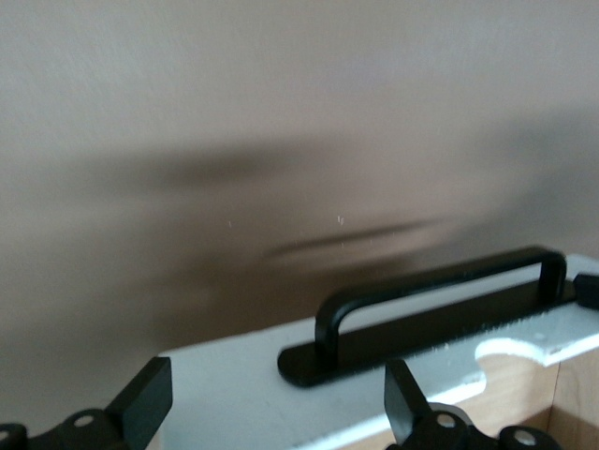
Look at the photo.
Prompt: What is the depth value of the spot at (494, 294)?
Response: 9.1 inches

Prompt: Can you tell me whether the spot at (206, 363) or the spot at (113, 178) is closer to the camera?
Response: the spot at (206, 363)

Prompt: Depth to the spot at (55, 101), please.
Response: 9.1 inches

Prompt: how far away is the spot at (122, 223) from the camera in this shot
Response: 10.5 inches

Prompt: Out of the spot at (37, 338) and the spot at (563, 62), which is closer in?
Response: the spot at (37, 338)

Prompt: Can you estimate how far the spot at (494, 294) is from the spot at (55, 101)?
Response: 12.1 inches

